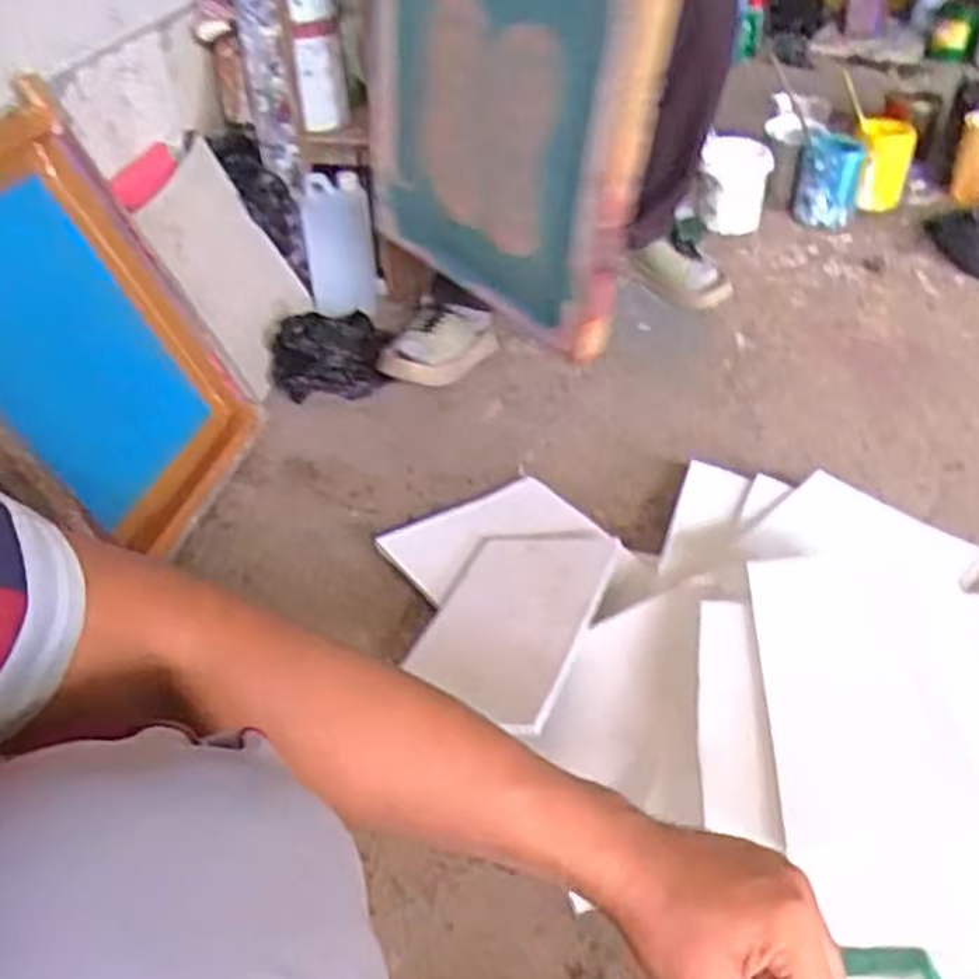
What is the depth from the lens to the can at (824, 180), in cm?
170.3
